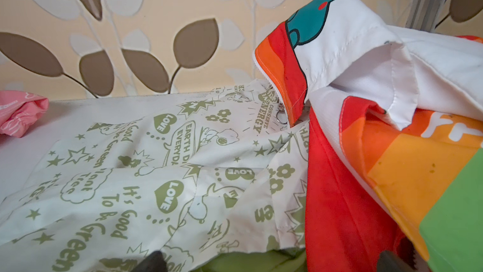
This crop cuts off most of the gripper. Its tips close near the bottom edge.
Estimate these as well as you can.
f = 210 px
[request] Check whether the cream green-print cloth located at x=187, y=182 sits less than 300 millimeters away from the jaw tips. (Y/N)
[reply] Y.
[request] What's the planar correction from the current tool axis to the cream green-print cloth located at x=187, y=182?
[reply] 77 millimeters left / 40 millimeters down.
